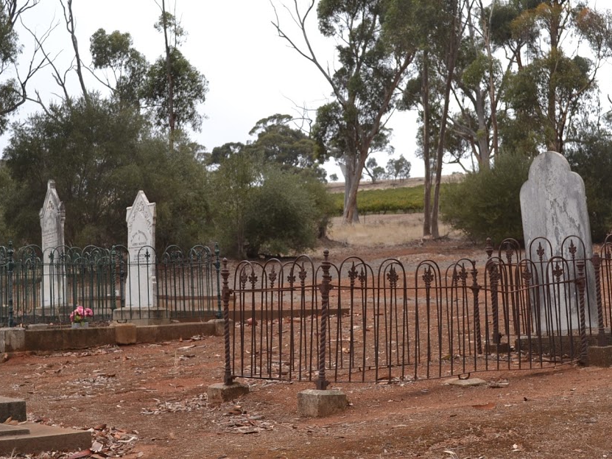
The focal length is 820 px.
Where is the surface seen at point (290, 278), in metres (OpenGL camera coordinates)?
(-0.15, -0.49, -8.19)

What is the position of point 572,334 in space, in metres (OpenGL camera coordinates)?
(3.02, -1.19, -9.41)

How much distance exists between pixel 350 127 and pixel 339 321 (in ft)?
121

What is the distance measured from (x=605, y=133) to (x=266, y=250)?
14437 millimetres

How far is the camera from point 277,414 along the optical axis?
774 cm

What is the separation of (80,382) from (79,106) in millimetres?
25049

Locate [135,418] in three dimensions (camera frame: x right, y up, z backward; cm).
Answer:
(-171, -188, -818)

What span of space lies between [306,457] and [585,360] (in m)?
4.49

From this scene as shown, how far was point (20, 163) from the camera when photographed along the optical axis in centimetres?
3269

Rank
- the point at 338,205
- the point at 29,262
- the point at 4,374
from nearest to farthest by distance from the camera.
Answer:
1. the point at 4,374
2. the point at 29,262
3. the point at 338,205

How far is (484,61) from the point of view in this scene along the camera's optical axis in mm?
39136

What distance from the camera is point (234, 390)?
8.53 m

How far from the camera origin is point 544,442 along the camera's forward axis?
5590mm

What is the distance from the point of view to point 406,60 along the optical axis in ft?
141

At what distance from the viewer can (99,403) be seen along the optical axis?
29.8 ft

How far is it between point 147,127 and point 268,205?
20.1 ft

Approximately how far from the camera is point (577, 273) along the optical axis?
9757 millimetres

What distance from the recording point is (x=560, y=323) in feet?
31.3

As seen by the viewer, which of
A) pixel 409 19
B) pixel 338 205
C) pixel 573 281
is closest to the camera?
pixel 573 281

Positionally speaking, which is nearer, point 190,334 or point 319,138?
point 190,334

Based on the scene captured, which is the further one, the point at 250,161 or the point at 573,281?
the point at 250,161

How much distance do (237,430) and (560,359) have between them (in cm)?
408
